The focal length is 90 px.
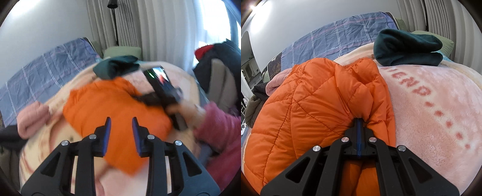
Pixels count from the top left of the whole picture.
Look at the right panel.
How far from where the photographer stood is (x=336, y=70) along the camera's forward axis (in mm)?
125

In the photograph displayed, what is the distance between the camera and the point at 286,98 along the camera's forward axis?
100 mm

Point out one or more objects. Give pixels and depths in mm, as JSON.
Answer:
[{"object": "blue-grey checked bedsheet", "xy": [339, 40], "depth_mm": 824}, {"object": "folded dark green fleece garment", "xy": [406, 48], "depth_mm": 228}]

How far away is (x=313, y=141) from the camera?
84 millimetres

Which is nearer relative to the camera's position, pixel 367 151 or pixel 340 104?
pixel 367 151

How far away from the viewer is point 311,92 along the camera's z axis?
4.00 inches

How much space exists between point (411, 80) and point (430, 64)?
140mm

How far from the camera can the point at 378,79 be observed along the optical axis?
0.12 m

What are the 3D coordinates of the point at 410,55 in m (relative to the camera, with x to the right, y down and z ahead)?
(0.154, -0.131, 0.234)

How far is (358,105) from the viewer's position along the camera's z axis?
0.10m

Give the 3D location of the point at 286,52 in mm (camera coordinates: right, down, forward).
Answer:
(-996, -612, 839)

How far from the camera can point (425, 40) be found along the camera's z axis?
188 mm

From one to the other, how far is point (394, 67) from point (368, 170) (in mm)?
222

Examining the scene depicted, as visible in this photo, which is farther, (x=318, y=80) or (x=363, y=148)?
(x=318, y=80)

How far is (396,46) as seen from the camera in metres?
0.23

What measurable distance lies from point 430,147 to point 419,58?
252 millimetres

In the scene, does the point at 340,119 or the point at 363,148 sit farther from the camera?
the point at 340,119

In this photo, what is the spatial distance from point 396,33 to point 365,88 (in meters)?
0.23
